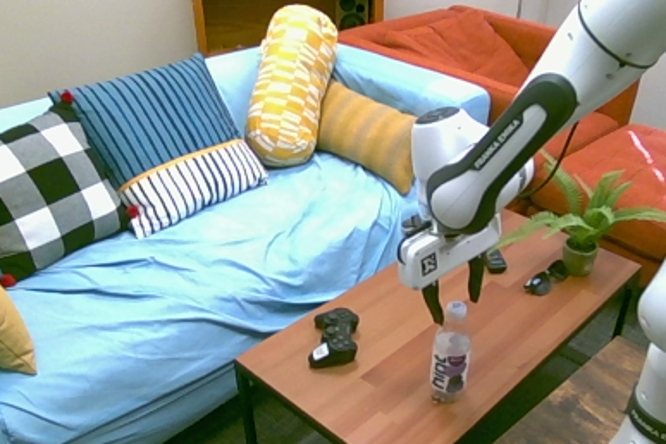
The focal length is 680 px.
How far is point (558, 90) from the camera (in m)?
0.760
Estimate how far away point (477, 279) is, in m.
1.149
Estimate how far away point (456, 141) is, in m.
0.959
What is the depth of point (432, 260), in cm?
105.4
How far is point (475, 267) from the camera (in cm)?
113.7
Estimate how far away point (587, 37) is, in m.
0.741
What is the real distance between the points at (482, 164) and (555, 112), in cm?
10.9
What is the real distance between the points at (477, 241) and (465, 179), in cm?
25.7
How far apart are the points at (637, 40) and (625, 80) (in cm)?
5.3
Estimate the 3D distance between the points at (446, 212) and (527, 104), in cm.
17.6
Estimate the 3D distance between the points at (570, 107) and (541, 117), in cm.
3.3
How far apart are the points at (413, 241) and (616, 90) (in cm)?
37.2
